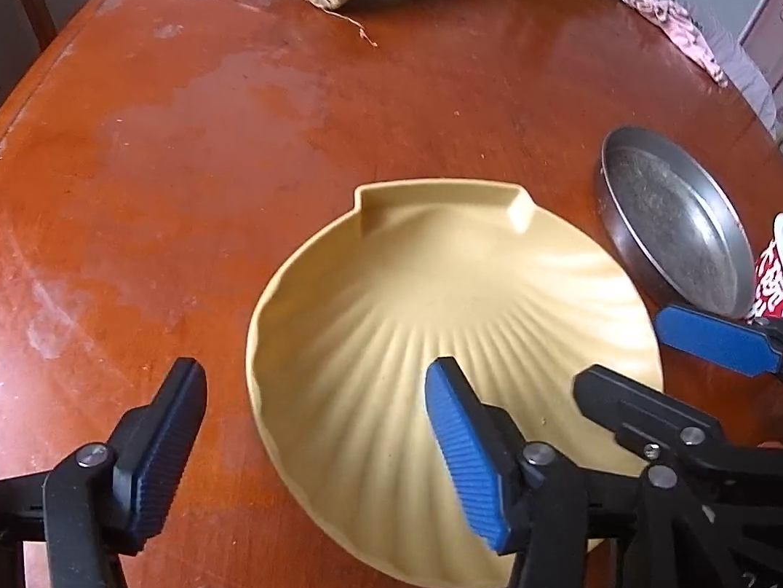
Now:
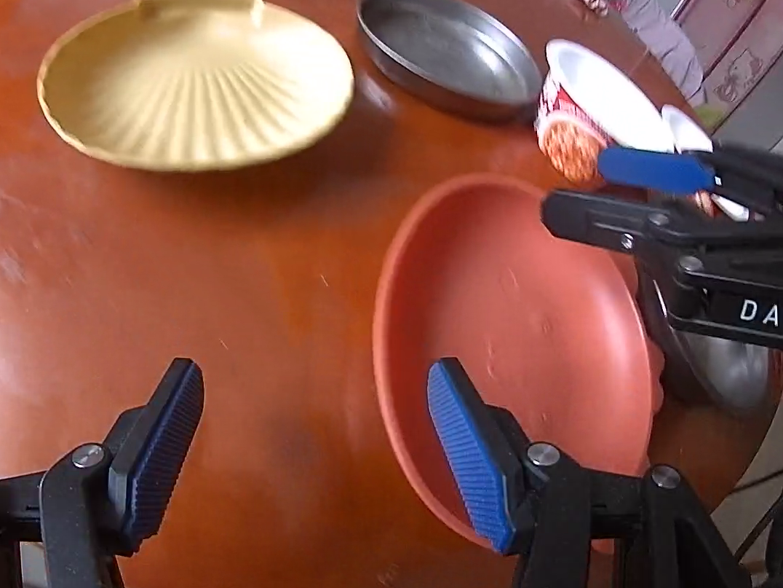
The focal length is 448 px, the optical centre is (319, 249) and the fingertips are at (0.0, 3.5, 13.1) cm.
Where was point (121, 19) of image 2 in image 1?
[337, 233]
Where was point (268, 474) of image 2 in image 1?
out of view
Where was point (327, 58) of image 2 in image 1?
[621, 293]
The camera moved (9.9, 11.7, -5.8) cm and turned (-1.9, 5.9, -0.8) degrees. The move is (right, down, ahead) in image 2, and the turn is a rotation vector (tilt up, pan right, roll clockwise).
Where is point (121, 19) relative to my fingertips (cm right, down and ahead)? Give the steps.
Same point in image 1: (337, 233)
Lens distortion: too large to triangulate
Depth ~ 20.4 cm
Right of the camera ~ -10.8 cm
Down from the camera ~ -12.6 cm
From the fingertips = (right, down, depth) - fingertips = (-10.8, -12.6, 20.4) - (0.0, 3.5, 13.1) = (-10.8, -16.1, 7.3) cm
Between the fingers? no
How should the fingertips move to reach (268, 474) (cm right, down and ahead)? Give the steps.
Same point in image 1: out of view, so can't triangulate
Depth ~ 13.2 cm
Right of the camera ~ -1.6 cm
Down from the camera ~ 7.3 cm
From the fingertips = (right, down, depth) - fingertips = (-1.6, 7.3, 13.2) - (0.0, 3.5, 13.1) = (-1.6, 3.8, 0.1) cm
Between the fingers? no
